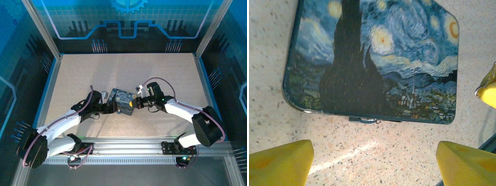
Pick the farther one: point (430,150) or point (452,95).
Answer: point (430,150)
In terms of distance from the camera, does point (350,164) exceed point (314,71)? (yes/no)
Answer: yes
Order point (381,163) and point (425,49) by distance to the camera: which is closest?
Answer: point (425,49)
